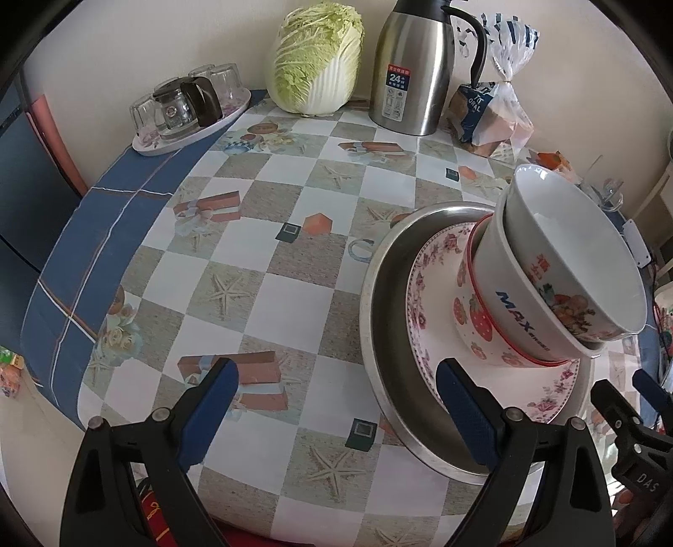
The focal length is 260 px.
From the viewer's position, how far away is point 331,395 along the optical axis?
0.192m

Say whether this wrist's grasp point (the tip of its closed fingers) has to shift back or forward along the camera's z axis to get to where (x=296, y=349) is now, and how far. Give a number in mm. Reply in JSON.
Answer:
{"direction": "forward", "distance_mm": 78}

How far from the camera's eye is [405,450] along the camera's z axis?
0.564ft

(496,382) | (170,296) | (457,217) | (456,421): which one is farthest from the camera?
(170,296)

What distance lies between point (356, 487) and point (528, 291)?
0.181 m

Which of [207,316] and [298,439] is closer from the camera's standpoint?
[298,439]

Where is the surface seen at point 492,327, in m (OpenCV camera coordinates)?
(0.085, 0.021, 0.121)

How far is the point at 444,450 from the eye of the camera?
0.123 m

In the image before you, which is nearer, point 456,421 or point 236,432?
point 456,421

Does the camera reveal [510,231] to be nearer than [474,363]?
Yes

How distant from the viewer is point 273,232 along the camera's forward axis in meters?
0.260

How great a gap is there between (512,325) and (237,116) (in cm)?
51.4

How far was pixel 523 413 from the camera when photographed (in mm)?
61

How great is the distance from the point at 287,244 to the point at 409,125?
29.5 centimetres

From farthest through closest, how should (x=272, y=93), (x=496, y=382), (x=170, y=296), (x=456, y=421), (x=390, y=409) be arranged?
(x=272, y=93), (x=170, y=296), (x=496, y=382), (x=390, y=409), (x=456, y=421)

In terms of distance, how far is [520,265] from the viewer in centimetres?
9.6

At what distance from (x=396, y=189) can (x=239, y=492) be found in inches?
14.00

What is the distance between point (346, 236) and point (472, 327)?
0.158m

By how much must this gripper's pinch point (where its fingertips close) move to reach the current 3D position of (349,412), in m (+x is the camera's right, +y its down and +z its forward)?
(0.011, 0.062, 0.056)

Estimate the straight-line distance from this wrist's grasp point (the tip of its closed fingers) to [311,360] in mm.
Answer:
80

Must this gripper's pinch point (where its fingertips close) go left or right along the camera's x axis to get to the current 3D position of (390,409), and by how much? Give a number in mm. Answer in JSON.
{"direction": "right", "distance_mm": 32}

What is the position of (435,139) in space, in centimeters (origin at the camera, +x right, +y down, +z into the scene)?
(16.9, -25.3, 36.0)

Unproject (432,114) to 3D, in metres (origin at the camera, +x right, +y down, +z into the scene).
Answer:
(0.159, -0.286, 0.331)

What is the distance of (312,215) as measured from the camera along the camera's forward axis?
0.891 ft

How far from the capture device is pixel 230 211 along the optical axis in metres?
0.274

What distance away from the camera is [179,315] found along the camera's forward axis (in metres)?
0.217

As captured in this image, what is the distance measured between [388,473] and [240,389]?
138 millimetres
